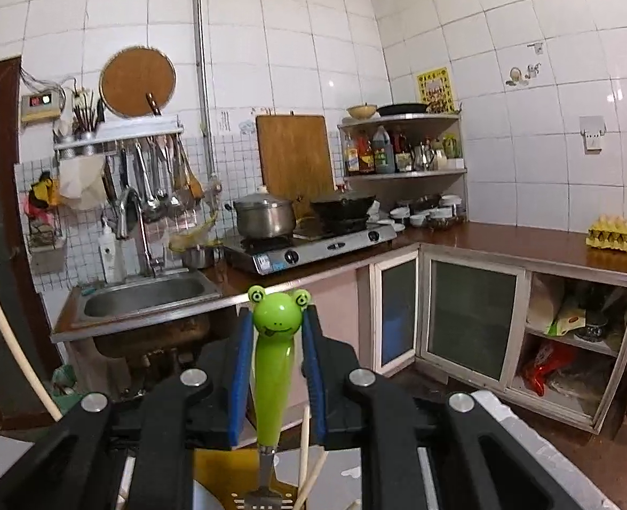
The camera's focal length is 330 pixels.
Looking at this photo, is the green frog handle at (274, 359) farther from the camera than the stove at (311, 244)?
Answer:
No
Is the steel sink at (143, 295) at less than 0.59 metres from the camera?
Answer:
No
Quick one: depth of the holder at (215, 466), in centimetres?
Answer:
21.3 centimetres
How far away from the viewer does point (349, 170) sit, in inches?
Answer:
74.6 inches
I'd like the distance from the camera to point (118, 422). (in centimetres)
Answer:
6.1 centimetres
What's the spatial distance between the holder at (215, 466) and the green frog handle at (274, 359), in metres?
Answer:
0.173 metres
